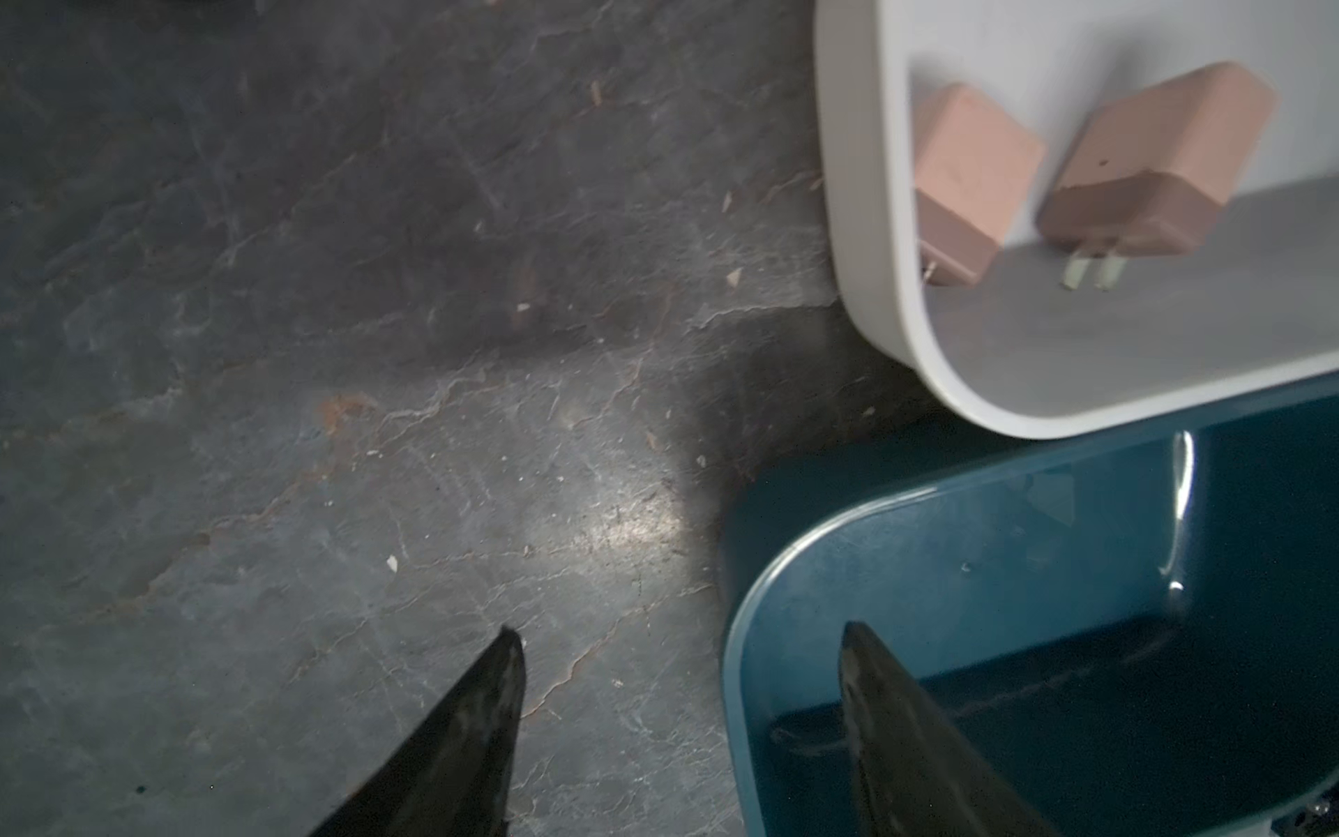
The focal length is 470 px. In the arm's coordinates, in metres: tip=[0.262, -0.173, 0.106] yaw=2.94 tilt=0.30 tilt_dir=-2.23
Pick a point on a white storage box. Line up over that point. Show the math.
White storage box: at (1048, 68)
Spot straight below the gripper: (641, 493)
Gap right in the picture ≈ 0.145 m
Gap up in the picture ≈ 0.146 m
Picture right, in the arm's axes = (cos(yaw), sin(yaw)) = (cos(2.94), sin(2.94)) = (-0.980, 0.200)
Picture up, in the arm's axes = (-sin(yaw), cos(yaw)) = (-0.200, -0.980)
Move = gap right × picture right + gap up × picture up = 0.145 × (-0.980, 0.200) + 0.146 × (-0.200, -0.980) = (-0.171, -0.114) m
Target = tip + move = (0.262, -0.173) + (-0.171, -0.114) = (0.091, -0.287) m
Distance to move = √((-0.171)² + (-0.114)²) = 0.206 m
Already lined up (within 0.02 m)? 0.206 ≥ 0.02, so no
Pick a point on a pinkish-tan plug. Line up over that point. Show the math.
Pinkish-tan plug: at (978, 155)
Spot straight below the gripper: (641, 493)
Gap right in the picture ≈ 0.105 m
Gap up in the picture ≈ 0.111 m
Picture right, in the arm's axes = (cos(yaw), sin(yaw)) = (cos(2.94), sin(2.94)) = (-0.980, 0.200)
Picture up, in the arm's axes = (-sin(yaw), cos(yaw)) = (-0.200, -0.980)
Move = gap right × picture right + gap up × picture up = 0.105 × (-0.980, 0.200) + 0.111 × (-0.200, -0.980) = (-0.125, -0.088) m
Target = tip + move = (0.262, -0.173) + (-0.125, -0.088) = (0.137, -0.261) m
Distance to move = √((-0.125)² + (-0.088)²) = 0.153 m
Already lined up (within 0.02 m)? 0.153 ≥ 0.02, so no
